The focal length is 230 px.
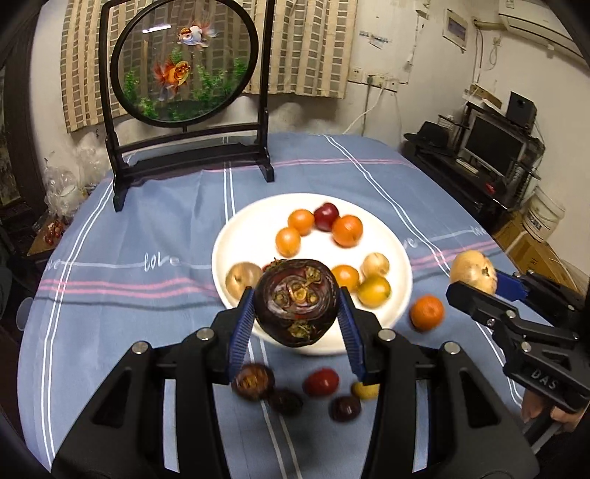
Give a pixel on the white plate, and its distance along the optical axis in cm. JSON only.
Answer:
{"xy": [240, 236], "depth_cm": 30.9}

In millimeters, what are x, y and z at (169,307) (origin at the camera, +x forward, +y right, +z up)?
(232, -150, -89)

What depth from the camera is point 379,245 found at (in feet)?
1.07

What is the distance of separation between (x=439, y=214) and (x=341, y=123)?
0.91 m

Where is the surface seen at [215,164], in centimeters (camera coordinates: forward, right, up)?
(50.7, -19.2, 16.7)

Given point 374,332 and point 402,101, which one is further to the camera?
point 402,101

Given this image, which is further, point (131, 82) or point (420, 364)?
point (131, 82)

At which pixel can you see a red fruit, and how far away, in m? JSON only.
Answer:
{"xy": [321, 382], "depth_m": 0.172}

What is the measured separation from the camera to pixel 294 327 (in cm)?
9.7

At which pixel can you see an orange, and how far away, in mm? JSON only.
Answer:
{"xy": [427, 312], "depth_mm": 226}

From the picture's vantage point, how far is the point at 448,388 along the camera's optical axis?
4.4cm

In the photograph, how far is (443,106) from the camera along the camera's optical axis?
1.14 m

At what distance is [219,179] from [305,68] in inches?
27.05

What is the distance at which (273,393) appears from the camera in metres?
0.17

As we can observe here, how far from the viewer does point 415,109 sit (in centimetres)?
113.9

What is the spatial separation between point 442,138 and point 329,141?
2.868ft

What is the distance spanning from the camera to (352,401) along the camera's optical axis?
0.16 m

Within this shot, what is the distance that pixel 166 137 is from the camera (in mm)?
386

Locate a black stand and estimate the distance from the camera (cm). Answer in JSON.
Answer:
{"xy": [265, 132], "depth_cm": 45.6}

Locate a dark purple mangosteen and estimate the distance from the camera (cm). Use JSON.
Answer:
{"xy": [297, 302], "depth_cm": 10.0}

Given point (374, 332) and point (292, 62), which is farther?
point (292, 62)

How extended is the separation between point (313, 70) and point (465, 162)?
0.94 meters
